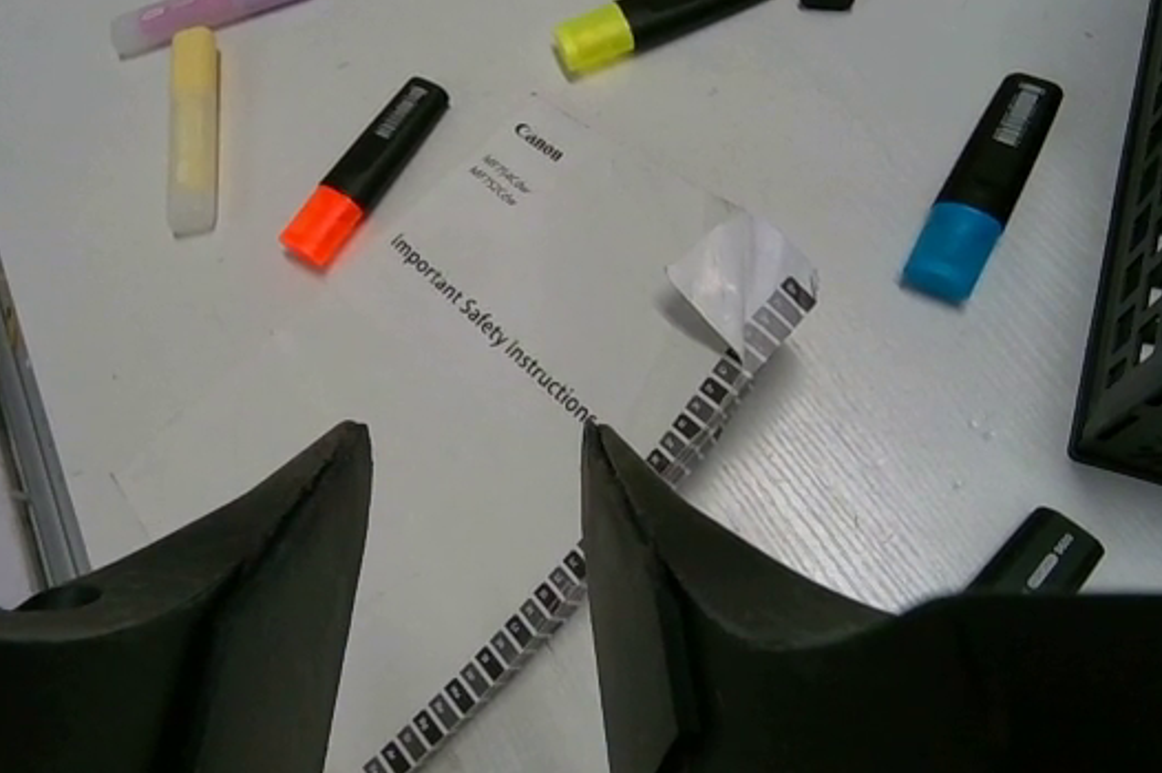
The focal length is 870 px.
Set the gripper width for the blue highlighter at pixel (984,186): how wide is it?
Answer: The blue highlighter at pixel (984,186) is approximately 1.0 in in width.
The blue highlighter at pixel (984,186) or the pale yellow pen at pixel (193,47), farther from camera?
Answer: For the blue highlighter at pixel (984,186) versus the pale yellow pen at pixel (193,47), the deeper object is the pale yellow pen.
